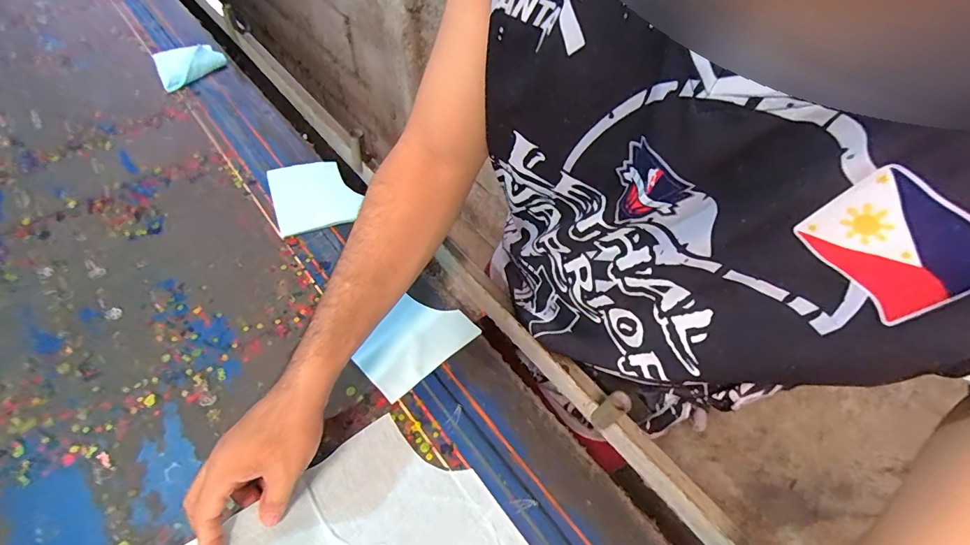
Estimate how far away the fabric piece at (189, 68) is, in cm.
83.4
